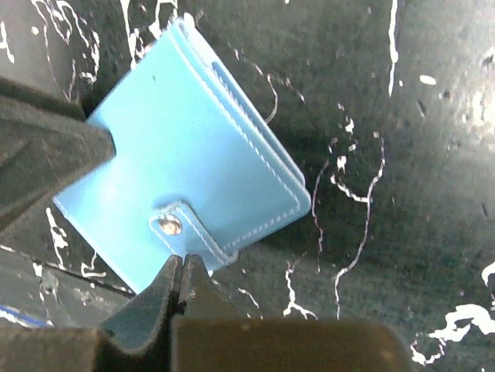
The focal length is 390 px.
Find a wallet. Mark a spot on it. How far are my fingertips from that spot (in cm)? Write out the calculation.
Where the fingertips would meet: pixel (182, 263), depth ≈ 14.9 cm
Wallet: pixel (198, 190), depth ≈ 14.6 cm
Forward = object depth − fingertip depth = 14.6 − 14.9 = -0.3 cm
Right of the fingertips ≈ 0.6 cm
Down from the fingertips ≈ -2.8 cm
Straight-line distance = √(forward² + right² + down²) = √((-0.3)² + 0.6² + (-2.8)²) = 2.9 cm
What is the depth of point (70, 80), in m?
0.167
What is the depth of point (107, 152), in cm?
15.3
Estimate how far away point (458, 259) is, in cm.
13.8
